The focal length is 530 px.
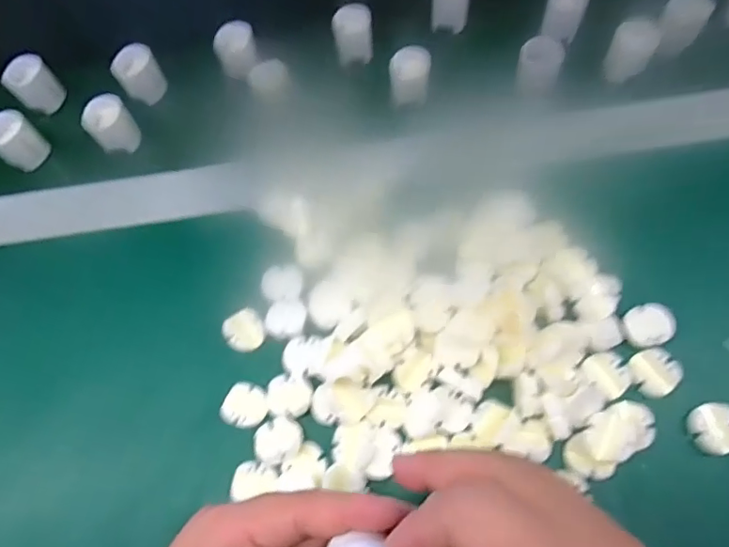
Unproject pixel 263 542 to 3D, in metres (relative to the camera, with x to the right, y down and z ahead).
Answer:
(-0.040, 0.107, 0.211)

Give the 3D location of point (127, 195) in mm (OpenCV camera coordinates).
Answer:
(-199, -66, 444)

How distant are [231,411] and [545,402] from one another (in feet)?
0.613

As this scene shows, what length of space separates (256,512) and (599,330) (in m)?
0.229

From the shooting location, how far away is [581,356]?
0.322 meters

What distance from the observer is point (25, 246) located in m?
0.394

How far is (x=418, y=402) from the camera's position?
321 mm

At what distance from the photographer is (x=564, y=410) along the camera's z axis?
0.299m

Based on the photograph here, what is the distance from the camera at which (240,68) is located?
0.435 metres

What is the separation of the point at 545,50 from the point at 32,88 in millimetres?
411

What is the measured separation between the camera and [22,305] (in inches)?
14.93

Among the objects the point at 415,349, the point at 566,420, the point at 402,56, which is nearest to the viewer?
the point at 566,420

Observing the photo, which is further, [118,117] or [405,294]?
[118,117]

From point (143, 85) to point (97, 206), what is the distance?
0.106m

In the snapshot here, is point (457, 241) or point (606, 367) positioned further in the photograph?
point (457, 241)

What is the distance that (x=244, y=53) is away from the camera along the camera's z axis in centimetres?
43.2

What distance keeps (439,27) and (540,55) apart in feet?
0.320

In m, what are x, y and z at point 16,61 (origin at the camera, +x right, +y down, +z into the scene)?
(-0.279, -0.170, 0.425)

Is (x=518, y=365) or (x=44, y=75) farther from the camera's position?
(x=44, y=75)

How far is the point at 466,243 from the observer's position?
1.166 ft

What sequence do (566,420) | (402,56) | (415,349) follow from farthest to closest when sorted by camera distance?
(402,56) > (415,349) > (566,420)

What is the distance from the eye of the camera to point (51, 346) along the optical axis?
372mm

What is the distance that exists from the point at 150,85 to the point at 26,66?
0.097 meters
